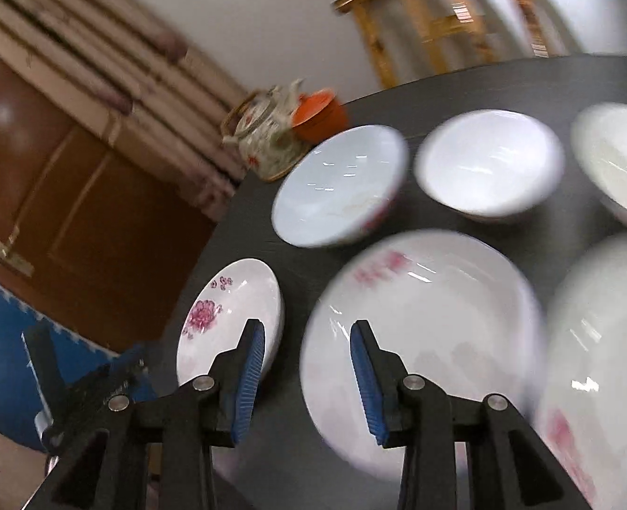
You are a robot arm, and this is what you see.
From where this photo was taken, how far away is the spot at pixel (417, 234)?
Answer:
Approximately 8.3 in.
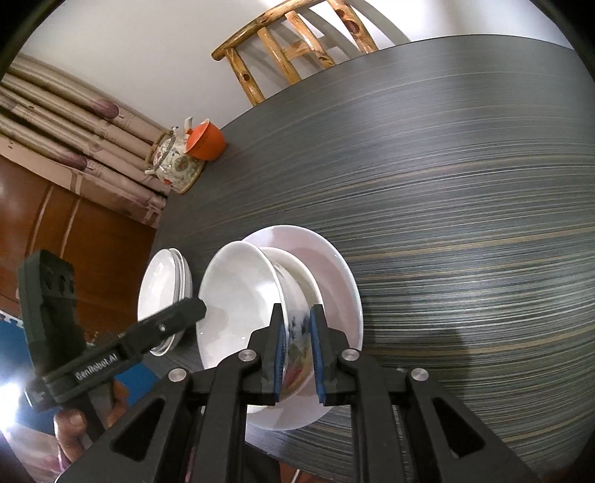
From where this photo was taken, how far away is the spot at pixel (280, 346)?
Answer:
Approximately 3.3 in.
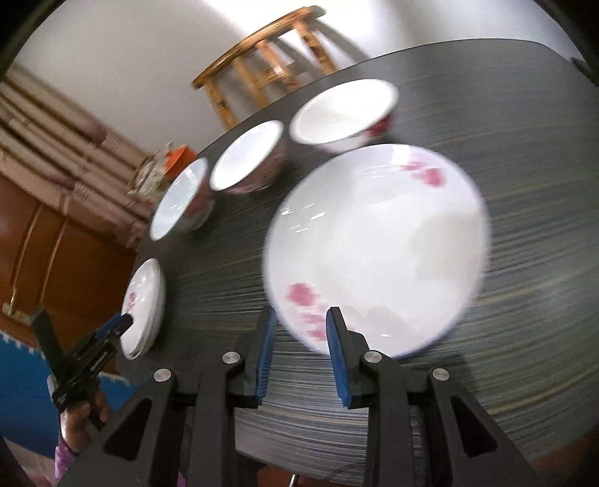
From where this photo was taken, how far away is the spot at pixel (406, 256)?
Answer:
Approximately 5.9 in.
